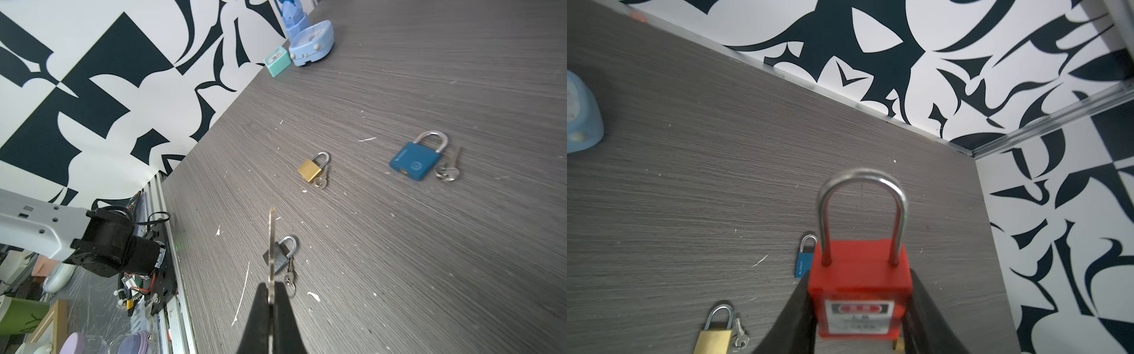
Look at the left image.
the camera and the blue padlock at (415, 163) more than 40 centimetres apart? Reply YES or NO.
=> NO
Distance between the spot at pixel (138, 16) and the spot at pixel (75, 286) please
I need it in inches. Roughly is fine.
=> approx. 27 inches
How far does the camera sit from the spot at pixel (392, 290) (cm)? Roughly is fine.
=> approx. 20 centimetres
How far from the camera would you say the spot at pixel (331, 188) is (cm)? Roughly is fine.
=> approx. 29 centimetres
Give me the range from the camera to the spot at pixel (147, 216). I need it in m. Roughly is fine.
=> approx. 0.54 metres
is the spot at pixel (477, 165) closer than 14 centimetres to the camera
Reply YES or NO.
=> NO
